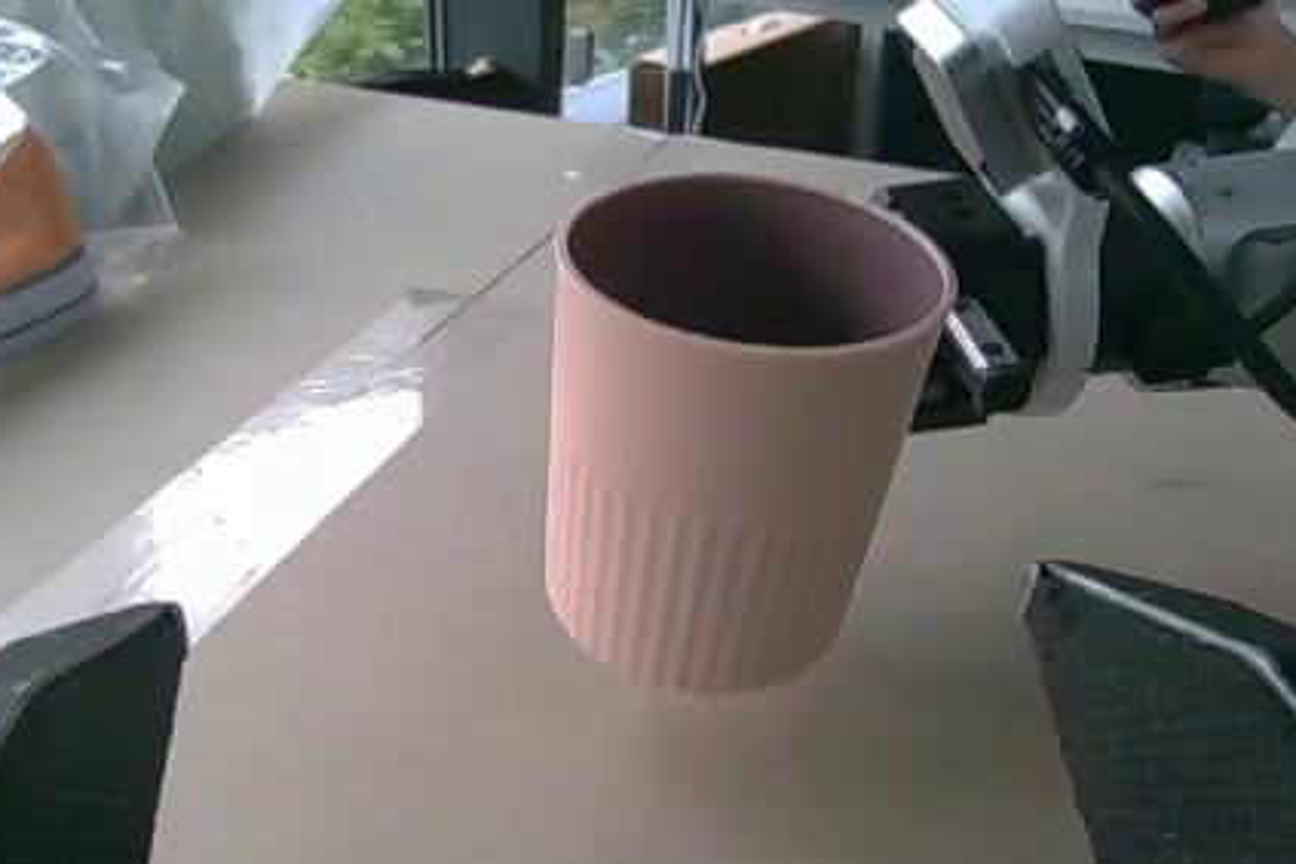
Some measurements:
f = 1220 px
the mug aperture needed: 3.0in
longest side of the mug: 4.8in
